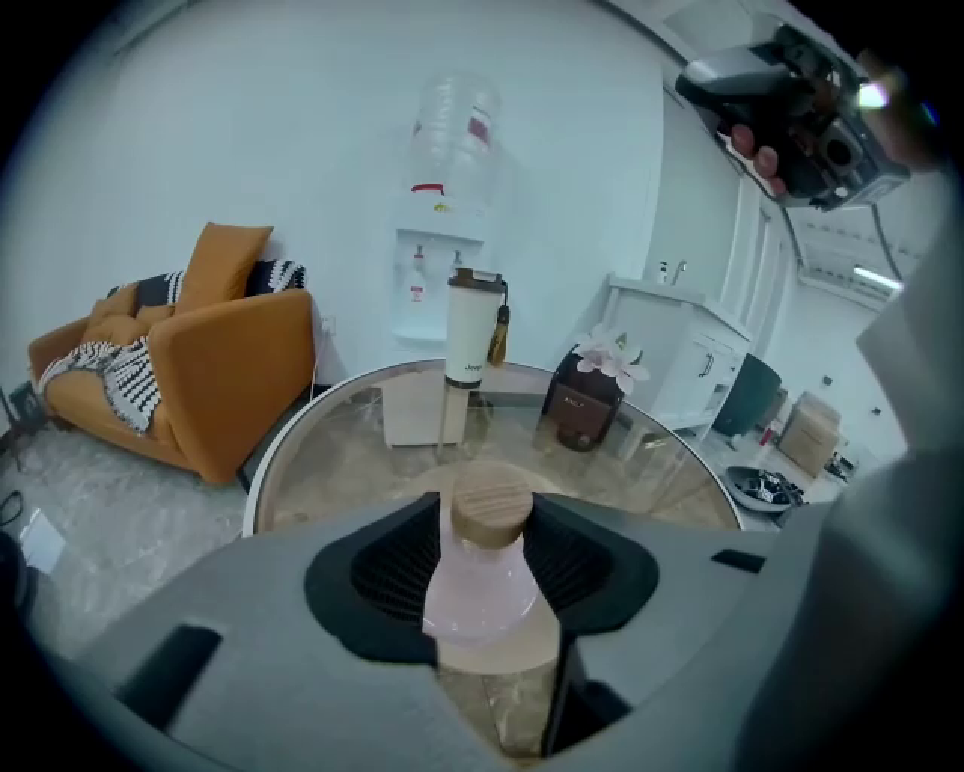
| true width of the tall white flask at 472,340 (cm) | 7.8 |
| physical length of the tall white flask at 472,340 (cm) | 19.0 |
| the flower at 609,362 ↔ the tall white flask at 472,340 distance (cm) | 20.5 |
